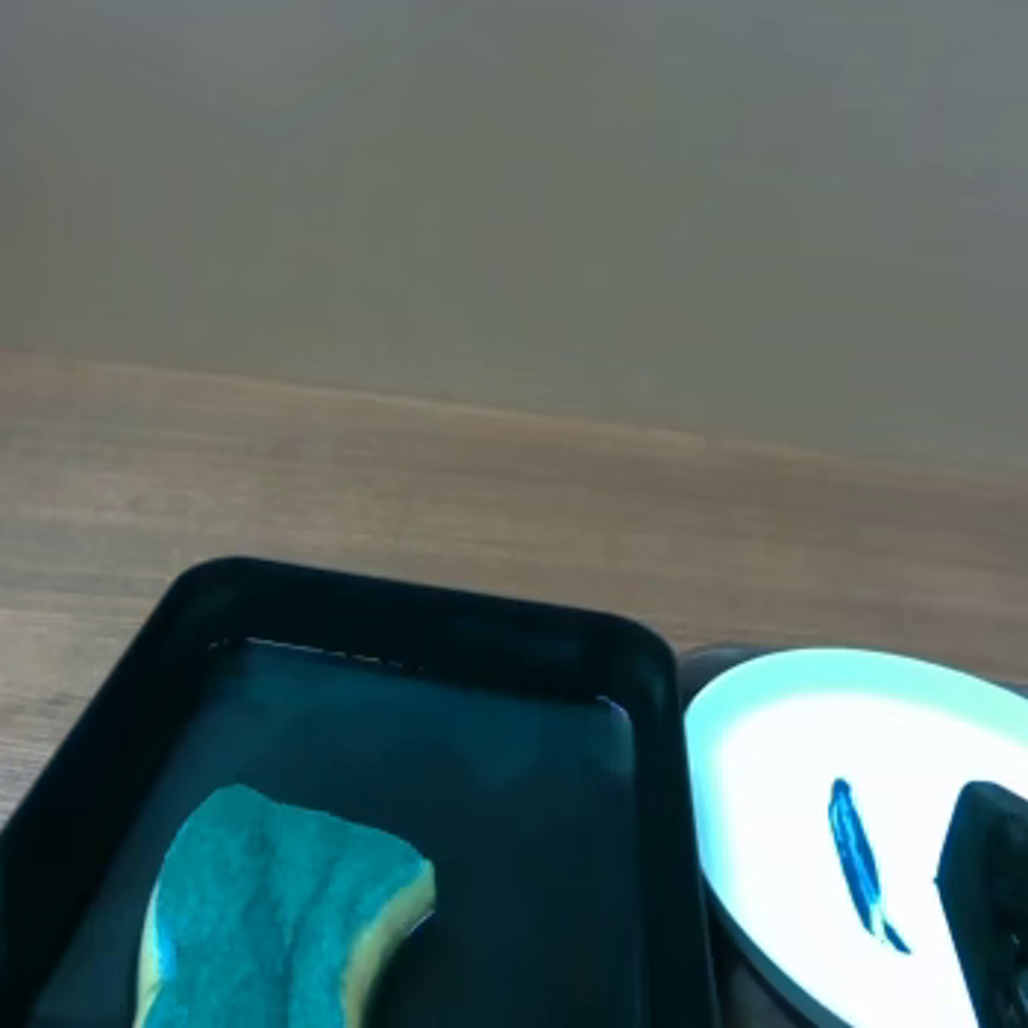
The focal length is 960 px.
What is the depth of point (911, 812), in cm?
33.6
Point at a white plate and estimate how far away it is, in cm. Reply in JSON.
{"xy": [812, 718], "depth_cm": 36.9}
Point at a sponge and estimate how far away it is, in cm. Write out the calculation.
Pixel: (298, 894)
Edge pixels: (154, 895), (381, 968)
Size in pixels = sqrt((381 - 154)**2 + (968 - 895)**2) = 238 px
Physical size ~ 6.2 cm
Distance from the camera = focal length * physical size / size in pixels = 960 * 6.2 / 238 = 25.0 cm
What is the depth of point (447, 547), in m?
0.47
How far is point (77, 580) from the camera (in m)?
0.41
